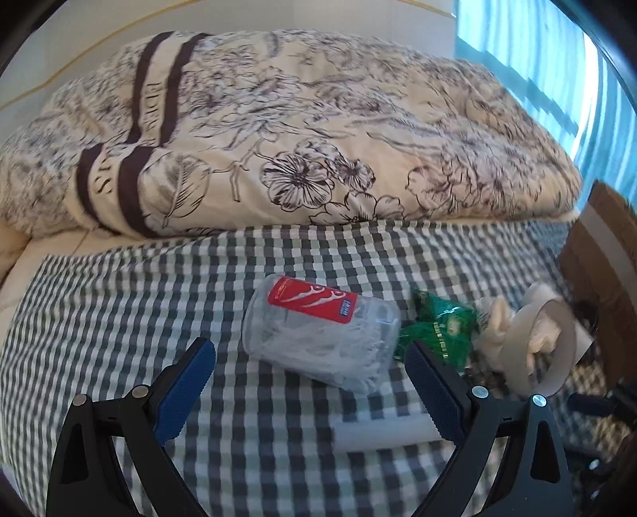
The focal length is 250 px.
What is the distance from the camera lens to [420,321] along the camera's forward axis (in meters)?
0.177

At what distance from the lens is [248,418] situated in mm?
141

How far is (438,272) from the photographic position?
0.729 ft

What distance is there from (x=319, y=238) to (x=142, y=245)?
213 mm

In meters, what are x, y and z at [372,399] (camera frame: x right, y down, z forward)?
(0.044, 0.088, 0.151)

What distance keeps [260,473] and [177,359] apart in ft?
0.361

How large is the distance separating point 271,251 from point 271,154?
0.108 m

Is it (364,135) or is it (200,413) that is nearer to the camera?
(200,413)

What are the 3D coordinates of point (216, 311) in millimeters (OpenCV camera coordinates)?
(-81, 34, 203)

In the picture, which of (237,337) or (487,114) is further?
(487,114)

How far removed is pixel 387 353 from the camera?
0.431ft

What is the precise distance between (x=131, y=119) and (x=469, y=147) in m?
0.630

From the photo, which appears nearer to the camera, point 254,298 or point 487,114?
point 254,298

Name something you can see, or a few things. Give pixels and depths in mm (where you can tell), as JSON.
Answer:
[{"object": "green foil packet", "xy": [438, 329], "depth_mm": 162}, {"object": "checked cloth", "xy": [119, 303], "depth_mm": 202}, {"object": "floral duvet", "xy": [318, 130], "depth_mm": 275}, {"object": "white ring", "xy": [537, 349]}, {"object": "cream cloth", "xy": [497, 322], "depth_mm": 147}]

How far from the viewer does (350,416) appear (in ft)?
0.468

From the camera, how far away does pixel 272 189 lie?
0.758 ft

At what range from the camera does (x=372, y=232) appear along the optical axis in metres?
0.252

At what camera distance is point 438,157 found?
0.246m
